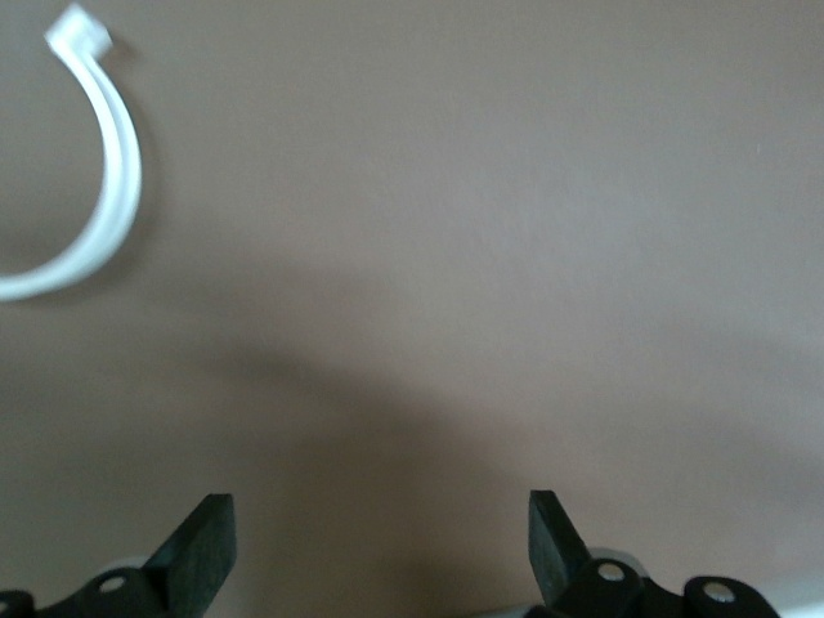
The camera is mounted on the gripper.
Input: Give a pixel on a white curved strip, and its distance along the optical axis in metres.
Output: [110, 193], 0.284 m
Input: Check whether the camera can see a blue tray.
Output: no
